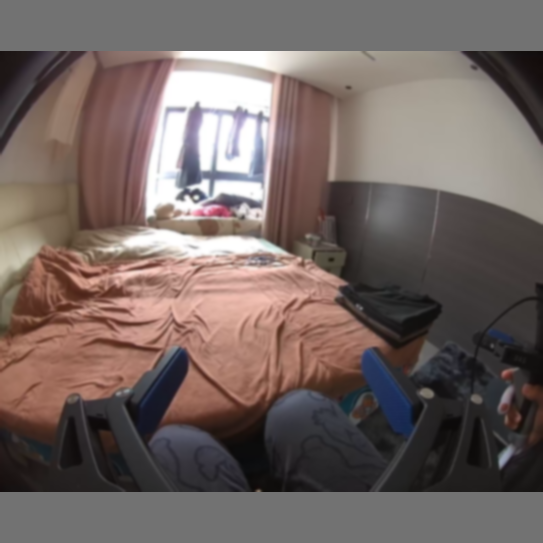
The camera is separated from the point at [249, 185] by 2.3 m.
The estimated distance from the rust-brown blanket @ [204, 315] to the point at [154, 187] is 1.7 m.
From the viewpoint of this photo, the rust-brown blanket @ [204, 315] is 0.6 m away.
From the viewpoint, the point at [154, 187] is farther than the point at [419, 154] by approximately 0.5 m.
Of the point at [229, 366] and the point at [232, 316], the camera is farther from the point at [232, 316].
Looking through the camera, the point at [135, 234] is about 1.3 m away.
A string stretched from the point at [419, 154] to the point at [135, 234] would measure 2.3 m.
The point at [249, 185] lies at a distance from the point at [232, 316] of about 2.1 m.
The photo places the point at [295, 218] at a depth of 2.0 m.
